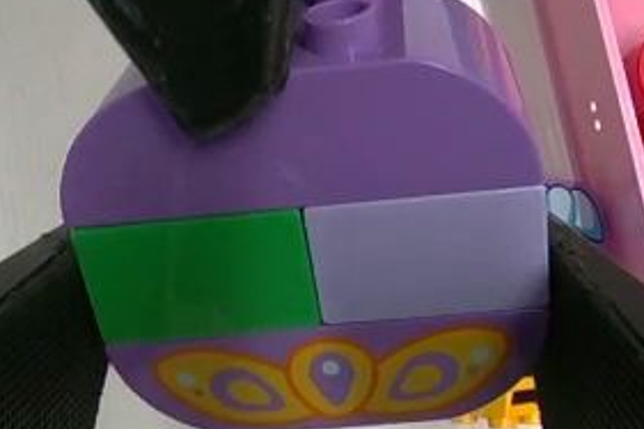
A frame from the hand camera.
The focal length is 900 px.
Say the green brick near (209,276) is blown rightward. Does it drift toward the edge or the middle of the image?
The middle
If someone pokes the left side of the green brick near (209,276) from the camera's perspective, does it slide farther or closer with respect to the purple lego chunk near (459,253)?
Closer
